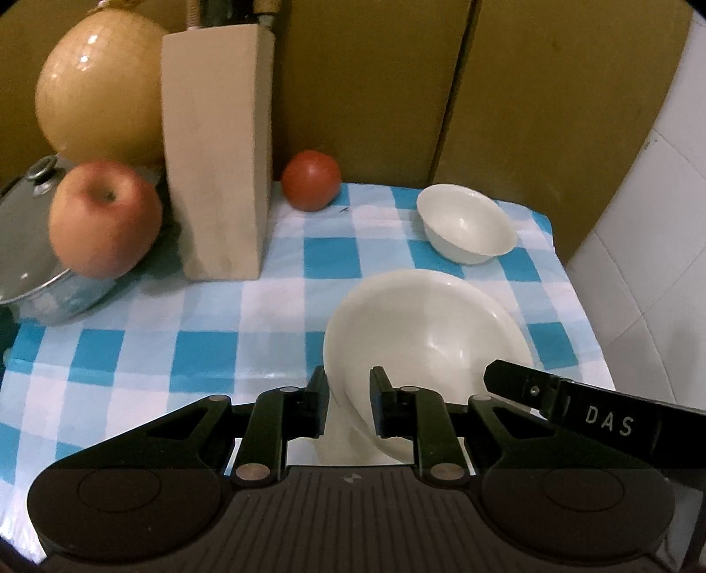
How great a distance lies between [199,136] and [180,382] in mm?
187

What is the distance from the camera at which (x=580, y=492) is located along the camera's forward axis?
0.144 ft

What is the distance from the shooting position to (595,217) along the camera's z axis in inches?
18.82

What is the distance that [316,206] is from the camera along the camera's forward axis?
1.154 ft

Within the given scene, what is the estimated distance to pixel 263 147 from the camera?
0.872ft

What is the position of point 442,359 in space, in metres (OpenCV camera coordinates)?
(0.056, 0.037, 0.205)

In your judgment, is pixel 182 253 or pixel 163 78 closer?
pixel 163 78

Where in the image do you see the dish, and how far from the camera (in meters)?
[424, 340], 0.208 meters

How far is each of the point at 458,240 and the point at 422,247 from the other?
0.170 feet

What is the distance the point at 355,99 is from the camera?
12.60 inches

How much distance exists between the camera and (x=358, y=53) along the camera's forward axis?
0.901ft

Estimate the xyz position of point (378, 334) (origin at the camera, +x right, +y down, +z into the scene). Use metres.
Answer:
(0.014, 0.019, 0.195)

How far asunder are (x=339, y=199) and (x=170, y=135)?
8.77 inches

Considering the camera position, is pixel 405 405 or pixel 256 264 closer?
pixel 405 405

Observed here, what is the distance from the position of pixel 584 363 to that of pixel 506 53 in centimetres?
35.4

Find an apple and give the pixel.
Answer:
(104, 218)

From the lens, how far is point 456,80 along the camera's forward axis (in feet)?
1.001

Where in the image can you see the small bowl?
[468,225]

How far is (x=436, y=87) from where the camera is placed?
310 mm

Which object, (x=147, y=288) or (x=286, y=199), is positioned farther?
(x=286, y=199)
